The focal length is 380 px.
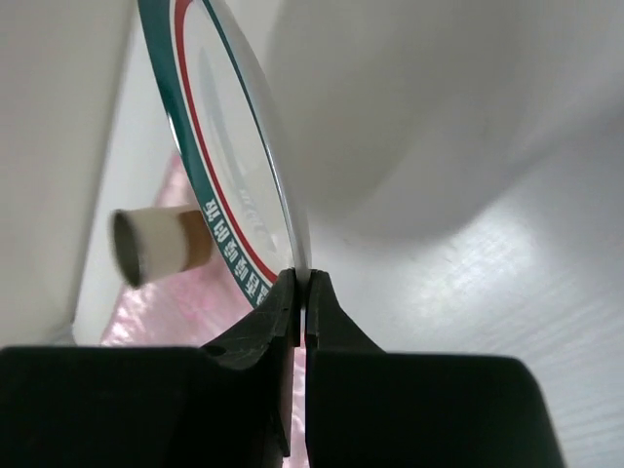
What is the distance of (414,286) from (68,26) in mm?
436

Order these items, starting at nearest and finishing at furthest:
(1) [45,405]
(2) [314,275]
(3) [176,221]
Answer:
1. (1) [45,405]
2. (2) [314,275]
3. (3) [176,221]

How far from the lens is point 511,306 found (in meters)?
0.208

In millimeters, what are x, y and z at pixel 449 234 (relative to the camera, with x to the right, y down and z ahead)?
(75, 2, 222)

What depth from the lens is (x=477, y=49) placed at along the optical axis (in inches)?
7.58

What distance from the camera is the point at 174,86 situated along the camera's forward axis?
0.221 meters

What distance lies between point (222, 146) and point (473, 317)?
17.6 cm

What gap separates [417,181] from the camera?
230 millimetres

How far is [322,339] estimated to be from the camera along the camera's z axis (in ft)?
0.270

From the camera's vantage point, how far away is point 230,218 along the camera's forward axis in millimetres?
238

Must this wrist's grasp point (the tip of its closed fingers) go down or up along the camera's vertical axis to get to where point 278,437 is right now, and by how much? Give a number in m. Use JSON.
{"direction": "down", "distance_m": 0.018}

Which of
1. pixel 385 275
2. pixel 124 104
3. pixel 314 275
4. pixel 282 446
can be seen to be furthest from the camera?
pixel 124 104

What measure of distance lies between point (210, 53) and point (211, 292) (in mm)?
283

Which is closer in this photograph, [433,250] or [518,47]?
[518,47]

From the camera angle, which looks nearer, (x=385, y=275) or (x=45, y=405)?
(x=45, y=405)

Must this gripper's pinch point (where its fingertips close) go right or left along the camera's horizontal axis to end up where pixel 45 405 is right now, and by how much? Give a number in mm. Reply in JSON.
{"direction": "left", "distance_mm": 16}

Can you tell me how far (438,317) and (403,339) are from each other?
0.112 feet

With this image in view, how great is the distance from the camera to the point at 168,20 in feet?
0.635

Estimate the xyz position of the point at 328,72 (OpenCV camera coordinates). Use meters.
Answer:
(0.005, -0.107, 0.257)

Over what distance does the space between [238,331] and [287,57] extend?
0.803 feet

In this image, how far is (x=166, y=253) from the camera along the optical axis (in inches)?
13.68

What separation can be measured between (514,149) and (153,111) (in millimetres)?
385

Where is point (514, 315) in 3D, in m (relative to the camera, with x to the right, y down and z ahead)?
(0.106, 0.046, 0.208)

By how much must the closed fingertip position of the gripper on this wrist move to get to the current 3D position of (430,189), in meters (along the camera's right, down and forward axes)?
(0.070, -0.044, 0.076)

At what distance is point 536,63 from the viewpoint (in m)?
0.177

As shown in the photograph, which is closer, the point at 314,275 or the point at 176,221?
the point at 314,275

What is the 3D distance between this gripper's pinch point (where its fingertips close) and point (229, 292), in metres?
0.258
